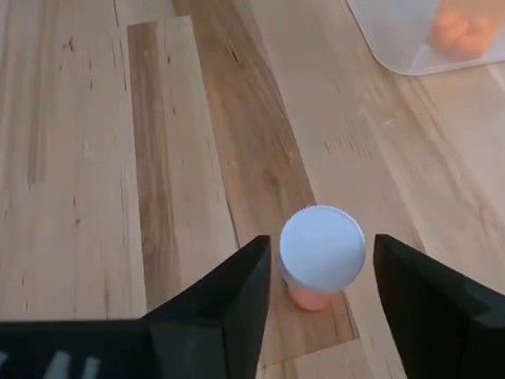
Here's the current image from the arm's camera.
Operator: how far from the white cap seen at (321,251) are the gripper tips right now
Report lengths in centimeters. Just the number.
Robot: 1.0
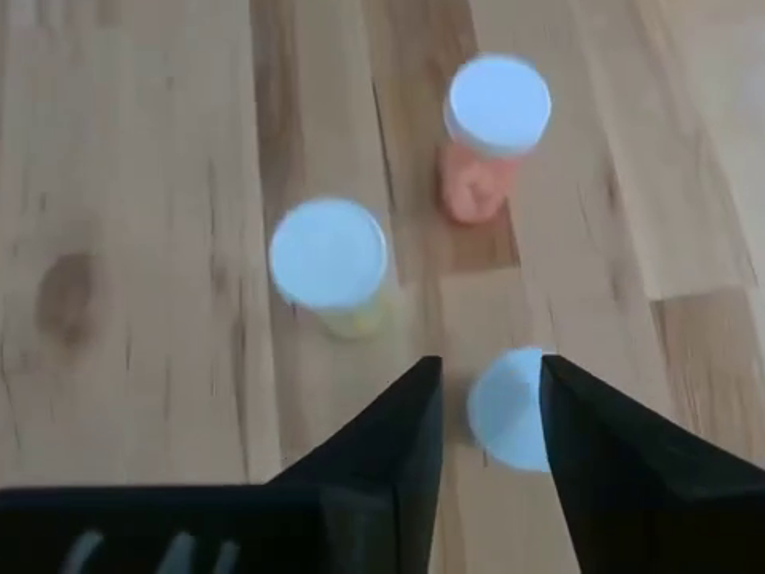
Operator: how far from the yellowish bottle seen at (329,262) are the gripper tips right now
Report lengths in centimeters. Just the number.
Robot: 4.5
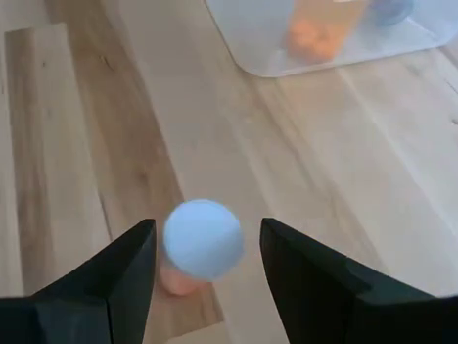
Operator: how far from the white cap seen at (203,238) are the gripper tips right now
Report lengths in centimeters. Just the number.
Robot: 1.1
